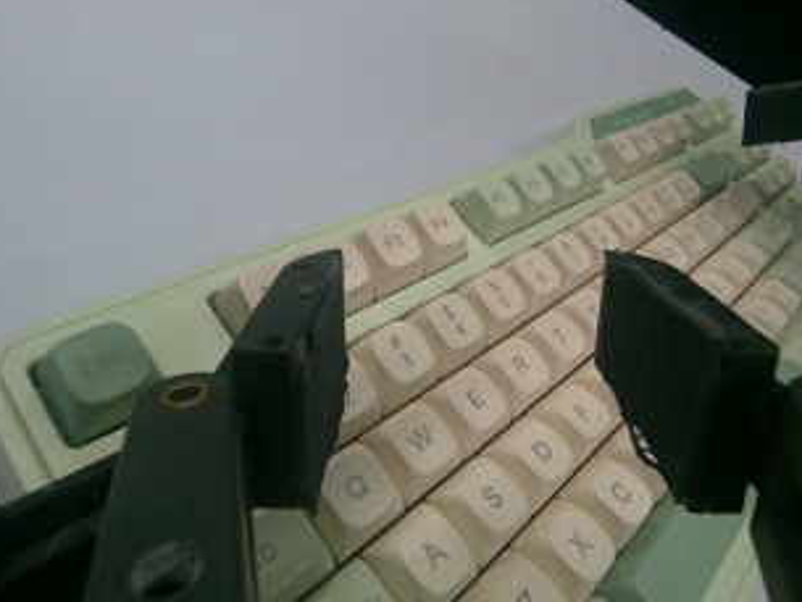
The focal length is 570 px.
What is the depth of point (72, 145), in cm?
19.2
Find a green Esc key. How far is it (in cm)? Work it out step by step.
Location: (98, 371)
Edge pixels: (45, 407), (148, 355)
Span in the image = √((148 − 45)² + (407 − 355)²) = 115 px
True span ≈ 2.1 cm
Depth = focal length × true span ÷ span in the image = 570 × 2.1 ÷ 115 = 10.4 cm
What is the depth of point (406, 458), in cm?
12.0
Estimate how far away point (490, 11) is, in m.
0.399
